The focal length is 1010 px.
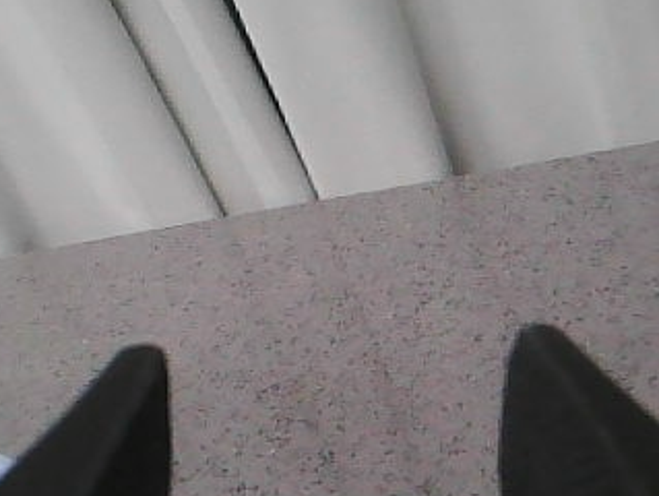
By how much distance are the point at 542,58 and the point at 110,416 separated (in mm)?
552

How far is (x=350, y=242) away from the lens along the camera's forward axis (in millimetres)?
633

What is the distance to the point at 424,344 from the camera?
0.528m

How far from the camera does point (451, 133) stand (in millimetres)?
660

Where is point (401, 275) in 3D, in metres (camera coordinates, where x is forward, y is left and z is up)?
(0.584, -0.042, -0.016)

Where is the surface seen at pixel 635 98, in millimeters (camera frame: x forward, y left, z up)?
(597, -183, 89)

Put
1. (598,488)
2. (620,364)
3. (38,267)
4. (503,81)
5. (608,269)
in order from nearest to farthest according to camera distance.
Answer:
(598,488) → (620,364) → (608,269) → (503,81) → (38,267)

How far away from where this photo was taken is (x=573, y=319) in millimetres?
502

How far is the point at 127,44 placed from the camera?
0.674 meters

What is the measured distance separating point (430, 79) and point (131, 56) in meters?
0.204

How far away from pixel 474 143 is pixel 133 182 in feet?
0.805

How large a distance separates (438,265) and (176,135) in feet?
0.757

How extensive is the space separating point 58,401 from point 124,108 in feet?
0.669

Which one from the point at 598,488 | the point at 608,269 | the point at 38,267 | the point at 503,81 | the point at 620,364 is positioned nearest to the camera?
the point at 598,488

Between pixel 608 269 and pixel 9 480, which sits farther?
pixel 608 269

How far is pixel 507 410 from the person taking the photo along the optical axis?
0.114 meters

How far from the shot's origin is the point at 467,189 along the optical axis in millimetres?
638

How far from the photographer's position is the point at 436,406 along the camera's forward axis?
488 mm

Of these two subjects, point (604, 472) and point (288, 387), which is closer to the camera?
point (604, 472)

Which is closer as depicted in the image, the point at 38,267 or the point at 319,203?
the point at 319,203

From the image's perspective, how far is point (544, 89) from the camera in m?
0.622

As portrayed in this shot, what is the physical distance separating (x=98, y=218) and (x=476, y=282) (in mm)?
331

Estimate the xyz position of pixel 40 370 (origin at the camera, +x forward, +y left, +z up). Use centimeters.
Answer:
(63.8, 17.8, -7.4)
